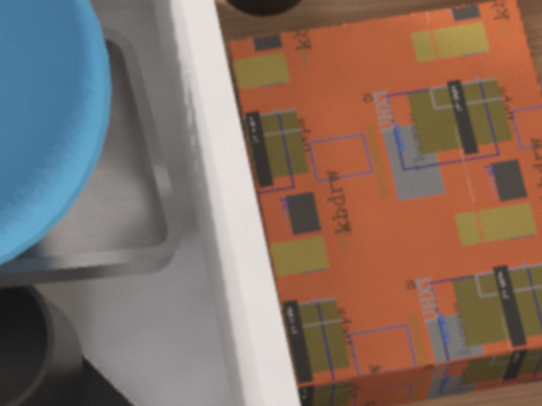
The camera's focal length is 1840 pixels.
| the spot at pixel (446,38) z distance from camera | 0.96 m |
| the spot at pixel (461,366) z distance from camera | 0.89 m |
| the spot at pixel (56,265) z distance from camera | 0.84 m |
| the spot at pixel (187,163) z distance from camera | 0.96 m |
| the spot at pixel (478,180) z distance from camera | 0.93 m |
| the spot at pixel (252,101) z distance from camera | 0.94 m |
